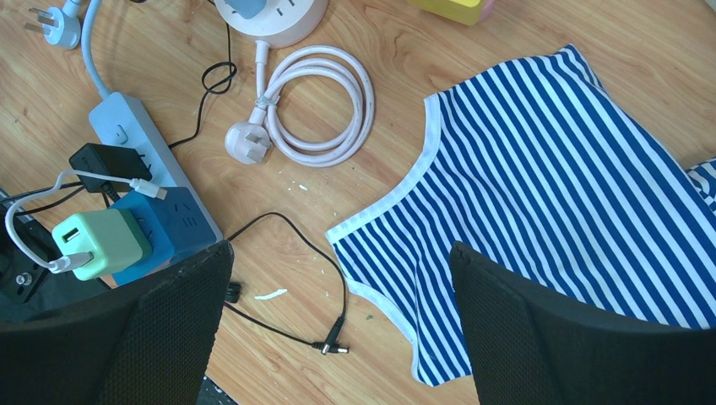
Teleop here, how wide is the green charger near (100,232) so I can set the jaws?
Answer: 0.044m
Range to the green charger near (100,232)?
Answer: 0.234m
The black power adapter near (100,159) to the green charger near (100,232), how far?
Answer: 0.085m
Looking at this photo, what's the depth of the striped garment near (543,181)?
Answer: 0.283m
